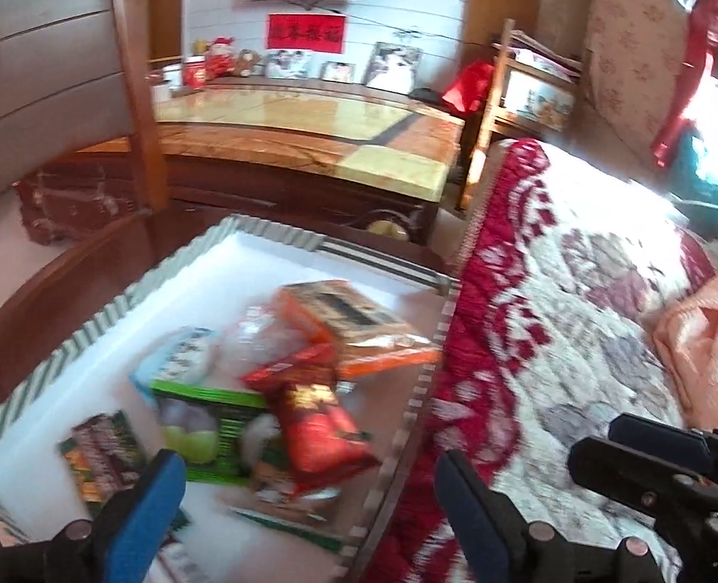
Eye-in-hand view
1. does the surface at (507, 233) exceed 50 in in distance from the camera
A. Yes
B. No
B
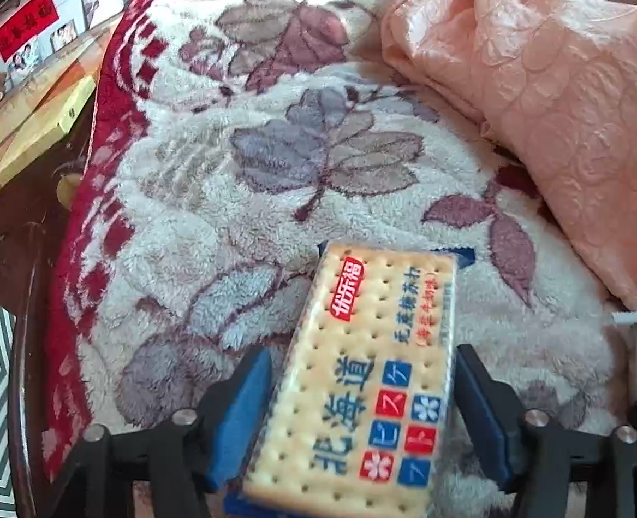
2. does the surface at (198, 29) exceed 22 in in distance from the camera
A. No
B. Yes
A
